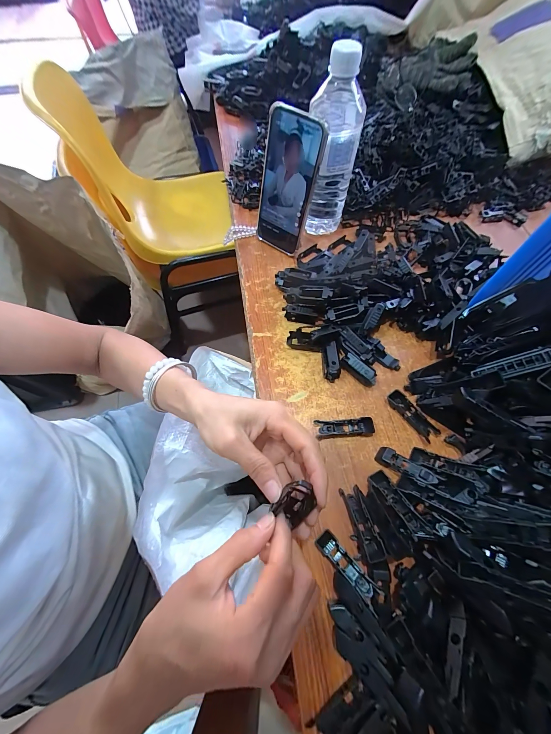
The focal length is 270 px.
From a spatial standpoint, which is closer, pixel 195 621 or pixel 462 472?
pixel 195 621

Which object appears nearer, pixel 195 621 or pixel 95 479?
pixel 195 621

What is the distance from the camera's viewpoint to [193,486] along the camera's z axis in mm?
427

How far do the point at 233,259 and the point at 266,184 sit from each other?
322 millimetres

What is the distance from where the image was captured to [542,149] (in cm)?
49.1

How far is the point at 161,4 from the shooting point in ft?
2.894

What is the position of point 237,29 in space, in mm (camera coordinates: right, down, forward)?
(-106, -941, 755)

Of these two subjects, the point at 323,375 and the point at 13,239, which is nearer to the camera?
the point at 323,375

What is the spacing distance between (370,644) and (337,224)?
0.539 m

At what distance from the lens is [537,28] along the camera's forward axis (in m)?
0.475

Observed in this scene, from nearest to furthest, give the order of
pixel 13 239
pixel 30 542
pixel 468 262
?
pixel 30 542 → pixel 468 262 → pixel 13 239

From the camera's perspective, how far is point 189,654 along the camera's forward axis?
138mm

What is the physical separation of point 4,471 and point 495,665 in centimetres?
39.8

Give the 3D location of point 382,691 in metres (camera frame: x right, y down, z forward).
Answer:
(0.083, 0.251, 0.209)

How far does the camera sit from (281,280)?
40.4cm

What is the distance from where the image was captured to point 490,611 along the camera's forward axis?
20.5 cm

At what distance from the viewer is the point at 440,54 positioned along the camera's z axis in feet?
1.758

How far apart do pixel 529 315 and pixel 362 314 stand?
18.1 centimetres

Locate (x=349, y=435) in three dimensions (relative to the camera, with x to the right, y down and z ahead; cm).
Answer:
(8.8, 8.1, 32.2)

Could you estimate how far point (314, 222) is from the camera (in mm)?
453

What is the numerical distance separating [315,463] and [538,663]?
8.07 inches

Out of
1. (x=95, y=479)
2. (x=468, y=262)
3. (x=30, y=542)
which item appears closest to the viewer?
(x=30, y=542)

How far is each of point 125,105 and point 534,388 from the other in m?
1.168
